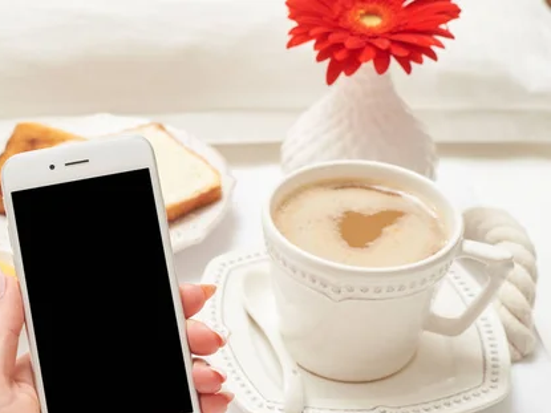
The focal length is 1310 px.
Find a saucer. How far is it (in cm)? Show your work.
Pixel: (371, 403)
Edge pixels: (198, 318), (509, 381)
Apparent span = sqrt((509 - 198)**2 + (381 - 318)**2) = 317 px
True span ~ 15.8 cm
Depth = focal length * true span / apparent span = 1310 * 15.8 / 317 = 65.3 cm
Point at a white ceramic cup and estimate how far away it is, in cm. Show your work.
Pixel: (369, 296)
Edge pixels: (279, 310), (507, 251)
Apparent span = sqrt((507 - 279)**2 + (310 - 251)**2) = 236 px
True span ~ 11.4 cm
Depth = focal length * true span / apparent span = 1310 * 11.4 / 236 = 63.3 cm
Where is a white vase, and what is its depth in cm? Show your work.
Pixel: (360, 128)
Edge pixels: (291, 128), (424, 129)
Apparent span = sqrt((424 - 291)**2 + (129 - 128)**2) = 133 px
True span ~ 7.4 cm
Depth = focal length * true span / apparent span = 1310 * 7.4 / 133 = 72.9 cm
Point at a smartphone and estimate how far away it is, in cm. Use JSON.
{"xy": [102, 302], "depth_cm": 60.8}
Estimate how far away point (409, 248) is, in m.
0.632
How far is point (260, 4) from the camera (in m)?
0.868
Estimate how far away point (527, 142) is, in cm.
86.1
